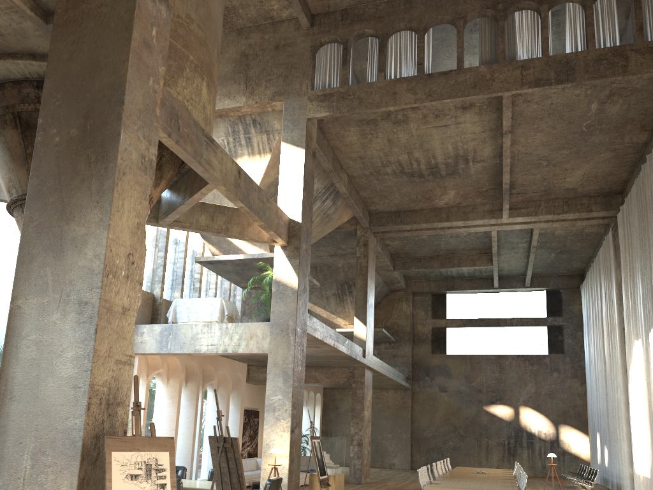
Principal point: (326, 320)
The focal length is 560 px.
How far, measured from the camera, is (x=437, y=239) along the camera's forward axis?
22431mm

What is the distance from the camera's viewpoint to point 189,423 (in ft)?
53.2

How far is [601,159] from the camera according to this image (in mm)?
15534

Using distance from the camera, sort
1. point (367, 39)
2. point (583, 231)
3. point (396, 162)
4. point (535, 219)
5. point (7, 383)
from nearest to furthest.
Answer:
point (7, 383), point (396, 162), point (367, 39), point (535, 219), point (583, 231)

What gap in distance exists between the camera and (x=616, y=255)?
18775 mm

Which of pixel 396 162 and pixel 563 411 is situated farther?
pixel 563 411

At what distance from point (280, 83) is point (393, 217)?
7475 mm

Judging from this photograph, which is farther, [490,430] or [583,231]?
[490,430]

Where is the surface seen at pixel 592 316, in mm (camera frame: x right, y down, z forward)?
(10734, -189, 22595)

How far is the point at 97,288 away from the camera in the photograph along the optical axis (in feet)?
17.6

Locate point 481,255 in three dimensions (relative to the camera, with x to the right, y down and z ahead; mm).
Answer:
(6655, -2797, 24017)

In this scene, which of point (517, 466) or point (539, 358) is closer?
point (517, 466)

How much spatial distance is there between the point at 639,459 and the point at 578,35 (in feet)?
35.5

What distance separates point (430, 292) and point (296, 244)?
16.9 metres

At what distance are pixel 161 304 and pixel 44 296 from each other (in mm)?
9671

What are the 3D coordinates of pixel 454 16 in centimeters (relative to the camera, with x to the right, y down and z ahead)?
(284, -677, 1247)

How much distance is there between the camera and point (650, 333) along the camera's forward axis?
551 inches

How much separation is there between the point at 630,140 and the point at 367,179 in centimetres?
719

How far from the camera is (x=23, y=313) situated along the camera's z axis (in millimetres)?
5565

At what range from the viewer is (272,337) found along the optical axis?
40.1 feet

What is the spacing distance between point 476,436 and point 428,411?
2527 mm

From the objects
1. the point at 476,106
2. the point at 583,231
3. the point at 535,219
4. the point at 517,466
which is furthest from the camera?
the point at 583,231

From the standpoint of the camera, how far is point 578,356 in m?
25.9
